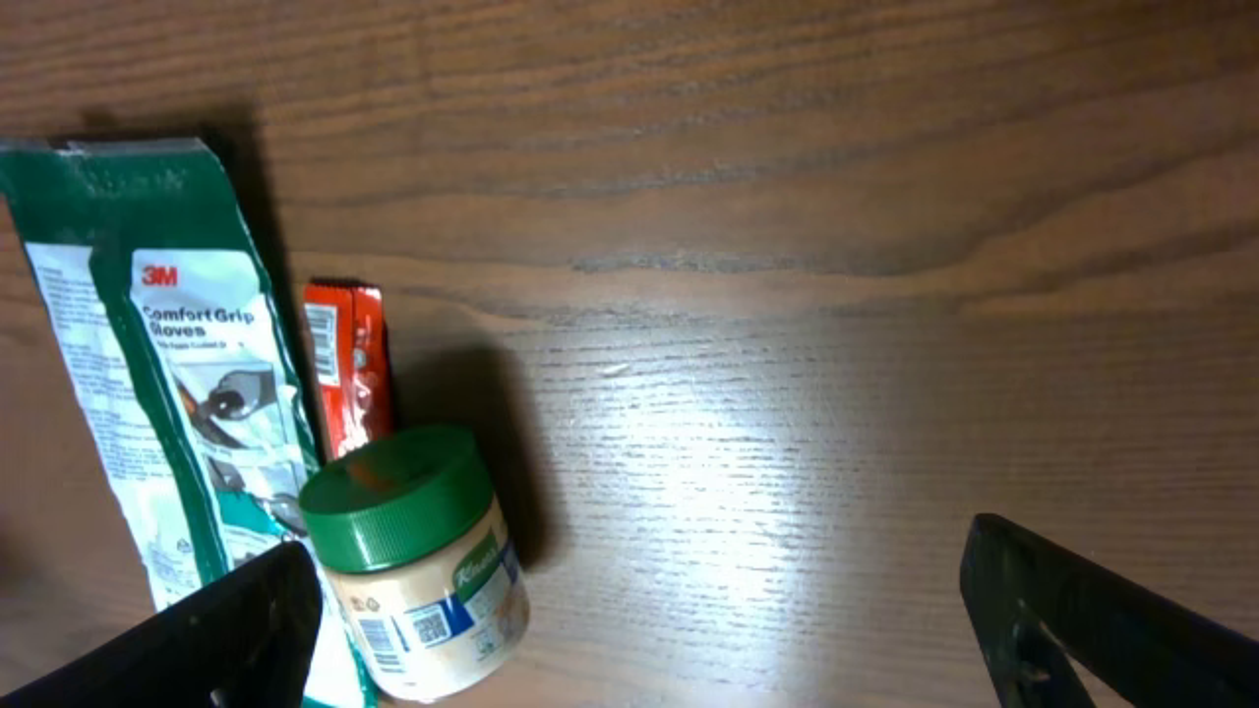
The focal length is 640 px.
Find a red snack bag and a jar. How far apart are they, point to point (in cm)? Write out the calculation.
Red snack bag: pixel (343, 305), depth ≈ 25.2 cm
Jar: pixel (400, 504), depth ≈ 21.1 cm
Gap across the image ≈ 7.8 cm
Depth gap = 25.2 - 21.1 = 4.1 cm
Straight-line distance = √(gap across the image² + depth gap²) = √(7.8² + 4.1²) = 8.8 cm
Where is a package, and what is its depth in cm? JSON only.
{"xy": [146, 266], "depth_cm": 25.7}
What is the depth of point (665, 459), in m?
0.24
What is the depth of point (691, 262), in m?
0.21
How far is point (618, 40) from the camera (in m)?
0.19
